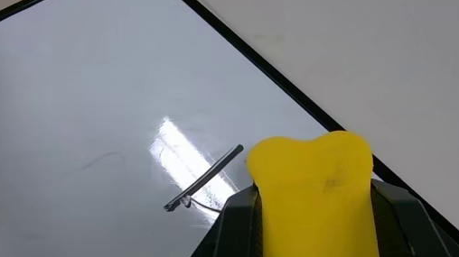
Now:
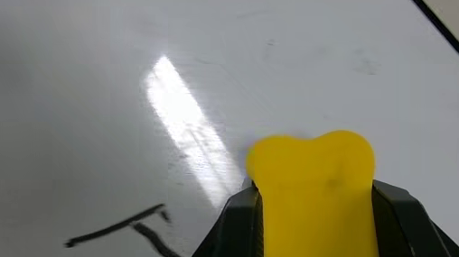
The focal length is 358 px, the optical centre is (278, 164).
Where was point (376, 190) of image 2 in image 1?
on the gripper
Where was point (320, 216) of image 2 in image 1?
moved
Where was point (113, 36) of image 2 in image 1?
out of view
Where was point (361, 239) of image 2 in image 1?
moved
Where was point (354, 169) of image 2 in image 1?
moved
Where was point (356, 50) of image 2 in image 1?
hidden
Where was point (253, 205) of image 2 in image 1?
on the gripper
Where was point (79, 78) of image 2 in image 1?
out of view
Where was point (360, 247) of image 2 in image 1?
moved
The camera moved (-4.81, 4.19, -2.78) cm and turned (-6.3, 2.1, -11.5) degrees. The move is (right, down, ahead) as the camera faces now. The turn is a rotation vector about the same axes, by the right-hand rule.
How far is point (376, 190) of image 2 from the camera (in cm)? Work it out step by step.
In image 1: it moves with the camera, so can't triangulate
Depth by eye: about 9.1 cm
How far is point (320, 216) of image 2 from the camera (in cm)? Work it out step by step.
In image 1: it moved, so can't triangulate
Depth by eye: about 8.9 cm
